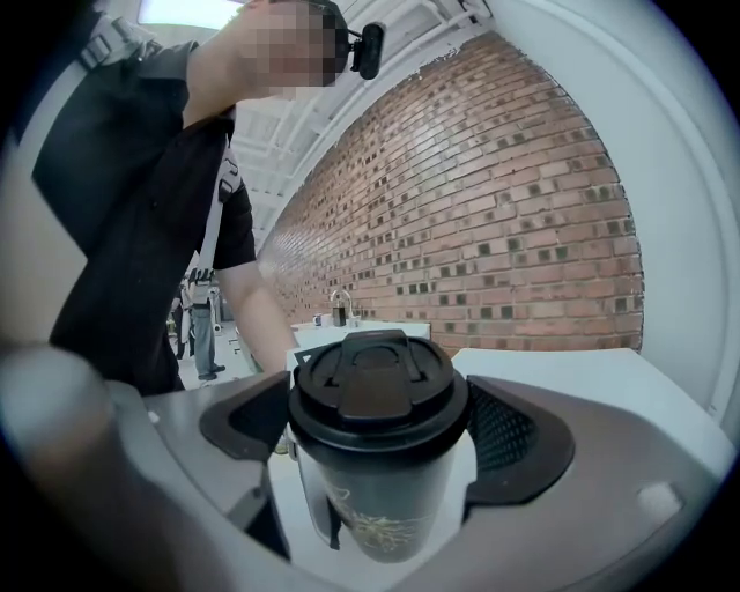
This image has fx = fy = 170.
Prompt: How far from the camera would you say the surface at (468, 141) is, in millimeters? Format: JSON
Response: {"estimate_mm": 571}

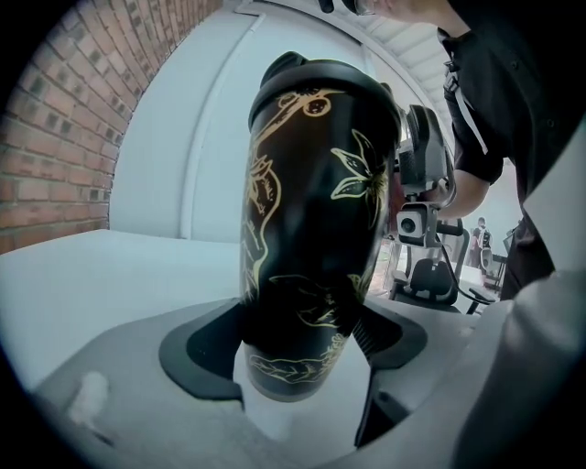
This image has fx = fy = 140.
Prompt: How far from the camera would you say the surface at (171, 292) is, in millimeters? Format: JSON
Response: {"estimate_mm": 217}

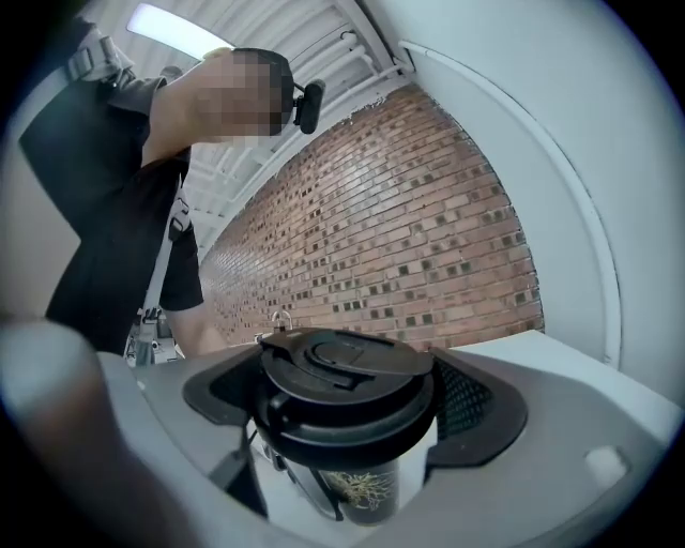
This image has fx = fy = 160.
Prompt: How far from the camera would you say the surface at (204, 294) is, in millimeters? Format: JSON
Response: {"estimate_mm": 2759}

